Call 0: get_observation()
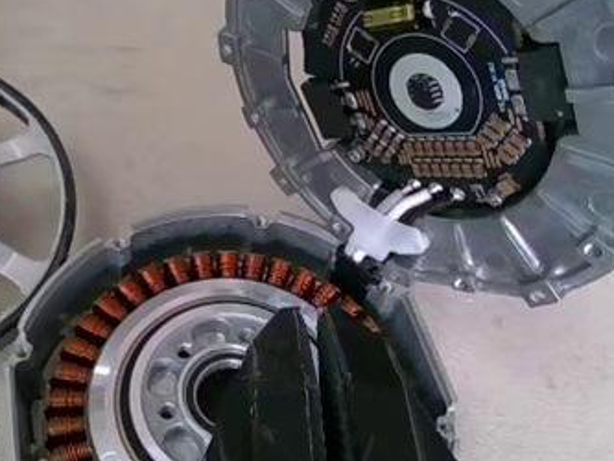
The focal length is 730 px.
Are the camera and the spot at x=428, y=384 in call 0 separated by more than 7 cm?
yep

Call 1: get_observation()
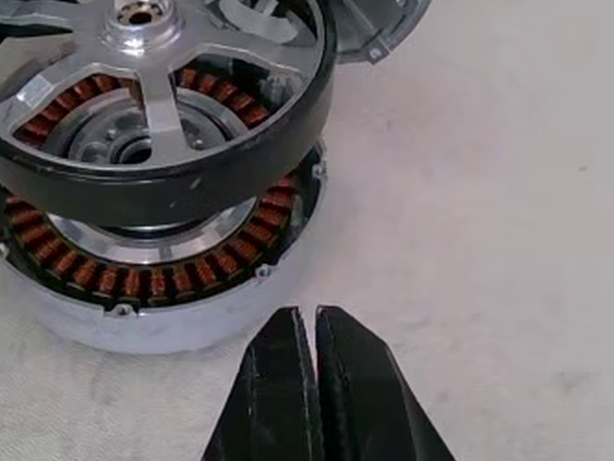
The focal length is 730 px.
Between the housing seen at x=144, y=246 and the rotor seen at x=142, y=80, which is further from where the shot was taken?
The housing.

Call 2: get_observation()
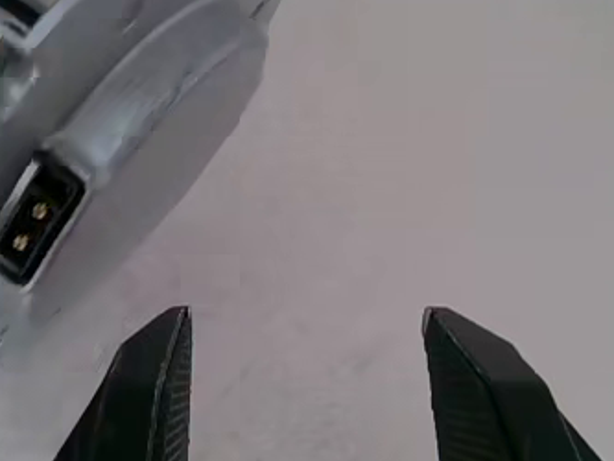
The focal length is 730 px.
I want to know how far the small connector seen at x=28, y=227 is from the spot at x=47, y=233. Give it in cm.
Straight line: 0.3 cm.

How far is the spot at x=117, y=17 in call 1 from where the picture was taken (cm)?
About 14.9 cm from the camera.

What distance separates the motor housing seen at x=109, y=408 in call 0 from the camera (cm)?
Looks like 14.5 cm.

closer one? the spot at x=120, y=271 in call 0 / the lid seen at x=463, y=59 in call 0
The lid seen at x=463, y=59 in call 0 is the nearer one.

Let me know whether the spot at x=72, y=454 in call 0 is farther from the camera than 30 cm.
nope

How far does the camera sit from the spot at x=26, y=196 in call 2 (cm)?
Around 10.4 cm.

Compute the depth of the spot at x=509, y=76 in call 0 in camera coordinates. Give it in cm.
Depth: 12.7 cm.

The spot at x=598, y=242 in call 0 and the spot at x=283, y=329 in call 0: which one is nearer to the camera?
The spot at x=283, y=329 in call 0 is closer to the camera.

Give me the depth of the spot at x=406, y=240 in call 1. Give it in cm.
21.0 cm.

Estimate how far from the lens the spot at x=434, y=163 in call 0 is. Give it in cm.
Maybe 14.7 cm.

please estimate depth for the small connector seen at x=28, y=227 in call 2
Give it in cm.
Depth: 10.5 cm.

